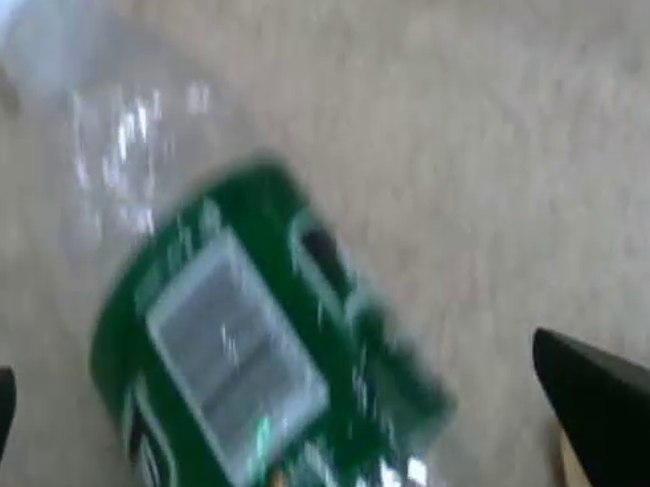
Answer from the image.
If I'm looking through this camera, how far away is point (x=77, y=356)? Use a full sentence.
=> From where the picture was taken, point (x=77, y=356) is about 16.2 cm away.
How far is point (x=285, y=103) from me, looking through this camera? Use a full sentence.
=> The estimated depth of point (x=285, y=103) from the camera is 22.5 cm.
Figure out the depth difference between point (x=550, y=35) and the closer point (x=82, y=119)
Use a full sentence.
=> Along the optical axis, point (x=550, y=35) is offset behind point (x=82, y=119) by 12.1 cm.
